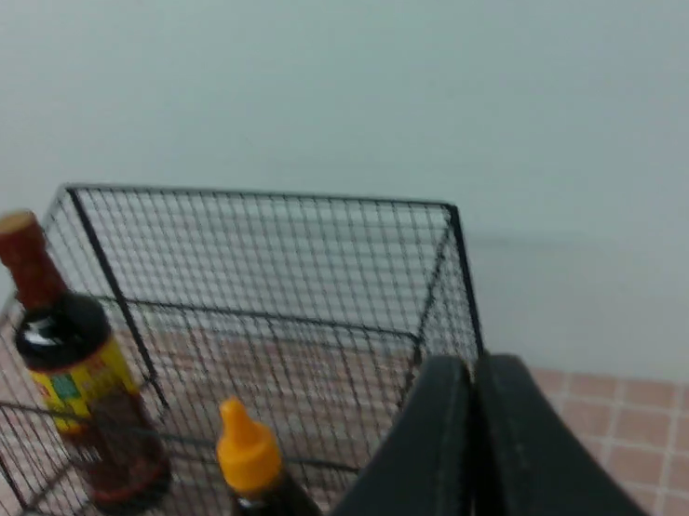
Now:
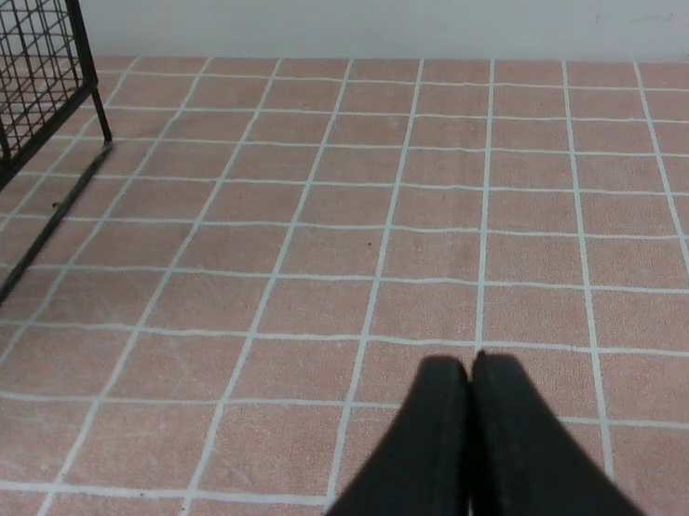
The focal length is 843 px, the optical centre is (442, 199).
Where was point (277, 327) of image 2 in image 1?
out of view
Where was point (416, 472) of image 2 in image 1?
on the gripper
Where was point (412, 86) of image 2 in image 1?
out of view
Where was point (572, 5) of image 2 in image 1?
out of view
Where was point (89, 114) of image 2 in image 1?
hidden
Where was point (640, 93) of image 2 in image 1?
out of view
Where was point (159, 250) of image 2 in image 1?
out of view
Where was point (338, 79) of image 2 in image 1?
[669, 408]
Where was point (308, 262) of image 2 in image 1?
out of view
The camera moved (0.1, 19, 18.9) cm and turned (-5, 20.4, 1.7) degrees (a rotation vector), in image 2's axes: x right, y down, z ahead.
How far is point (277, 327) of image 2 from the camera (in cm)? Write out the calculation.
In image 1: out of view, so can't triangulate
Depth ≈ 35.4 cm
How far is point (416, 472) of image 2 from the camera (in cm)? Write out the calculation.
In image 1: it moves with the camera, so can't triangulate
Depth ≈ 8.3 cm
